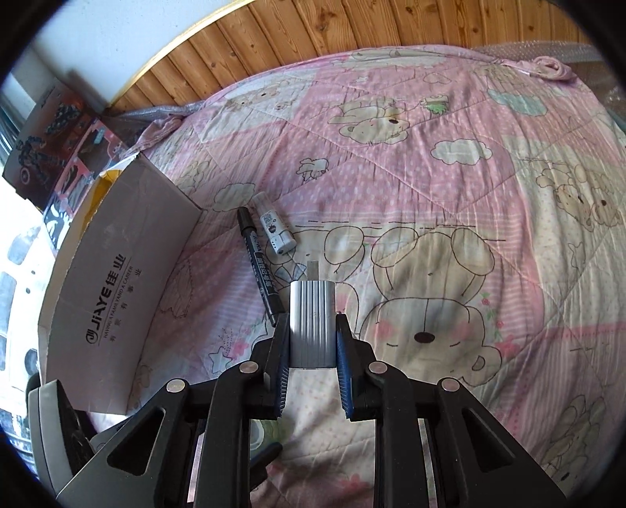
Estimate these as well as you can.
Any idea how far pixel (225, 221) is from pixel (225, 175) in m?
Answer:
Around 0.091 meters
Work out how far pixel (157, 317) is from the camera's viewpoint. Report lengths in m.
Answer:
Around 0.243 meters
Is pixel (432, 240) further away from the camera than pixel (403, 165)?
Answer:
No
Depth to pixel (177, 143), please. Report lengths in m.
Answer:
Around 0.472 meters
